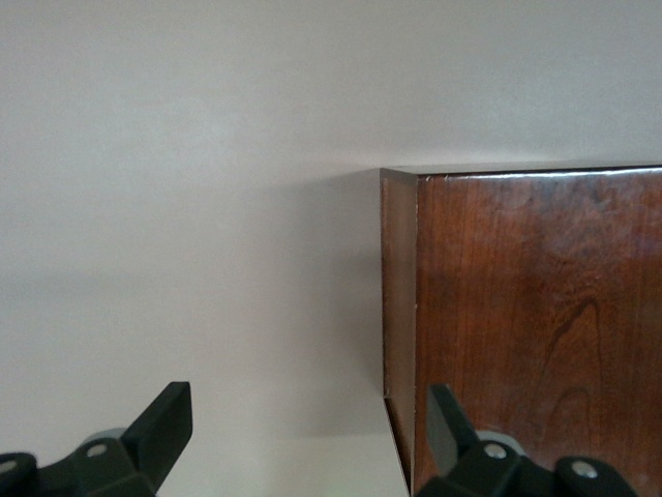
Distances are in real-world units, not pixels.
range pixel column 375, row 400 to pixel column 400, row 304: 25.2 centimetres
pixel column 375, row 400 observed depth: 61.2 centimetres
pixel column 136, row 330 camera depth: 57.4 centimetres
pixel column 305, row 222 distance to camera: 54.6 centimetres
